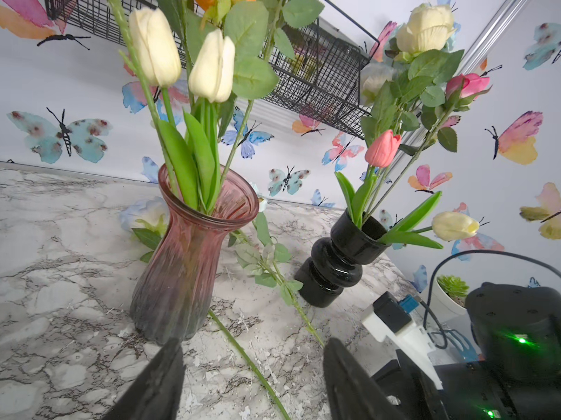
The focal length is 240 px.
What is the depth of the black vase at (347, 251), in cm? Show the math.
Real span ≈ 19.7 cm
Edges: (303, 297), (377, 220)
Span in the image = √((377 - 303)² + (297 - 220)²) = 107 px
Depth = focal length × real span / span in the image = 240 × 19.7 / 107 = 44.2 cm
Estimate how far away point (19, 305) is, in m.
0.279
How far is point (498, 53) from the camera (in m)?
0.636
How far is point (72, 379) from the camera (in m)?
0.252
